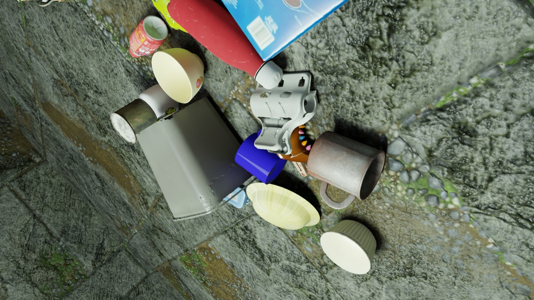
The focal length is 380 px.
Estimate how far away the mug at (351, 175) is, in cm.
65.5
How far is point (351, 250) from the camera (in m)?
0.775
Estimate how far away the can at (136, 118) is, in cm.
95.6
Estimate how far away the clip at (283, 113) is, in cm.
69.5
